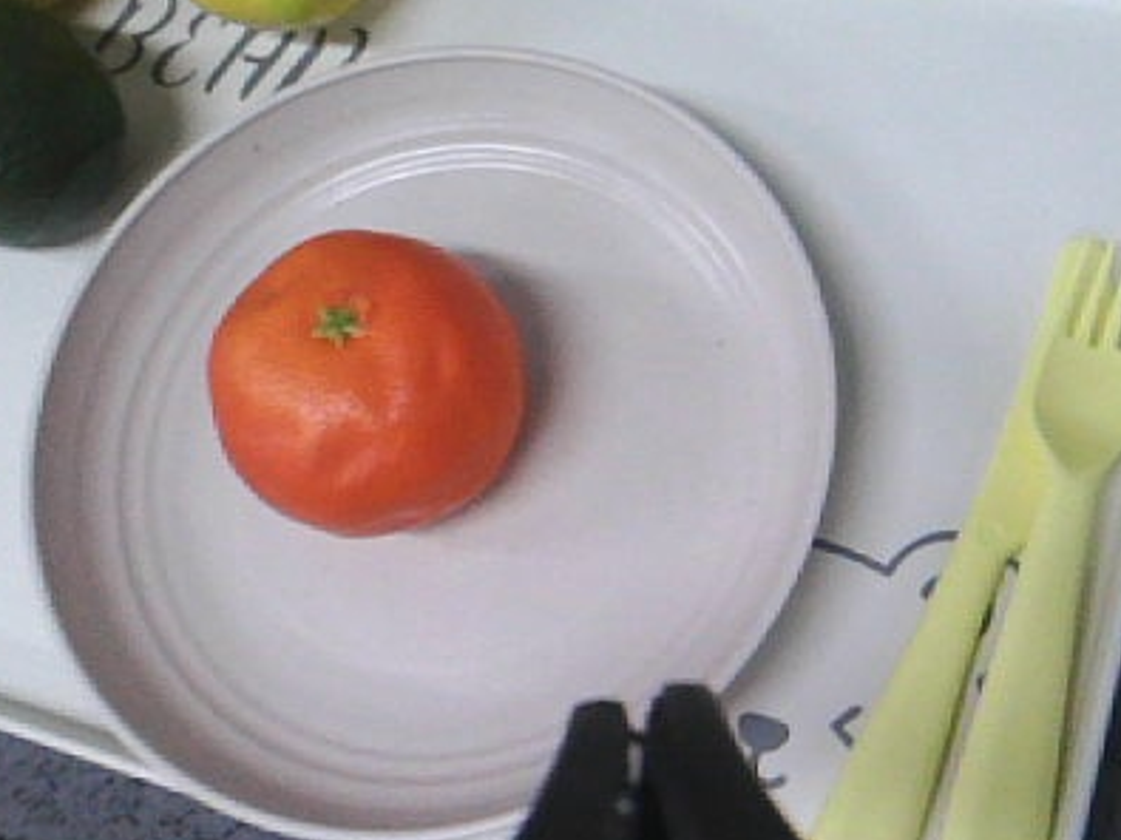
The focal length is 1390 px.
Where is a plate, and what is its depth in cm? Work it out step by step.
Position in the image: (344, 691)
Edge pixels: (80, 658), (782, 212)
Size in the image = sqrt((782 - 80)^2 + (658 - 212)^2) = 832 px
Real size ≈ 19.9 cm
Depth = focal length * real size / size in the image = 1390 * 19.9 / 832 = 33.2 cm
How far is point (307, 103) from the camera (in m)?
0.37
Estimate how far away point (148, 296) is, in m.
0.37
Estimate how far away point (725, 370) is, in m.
0.35
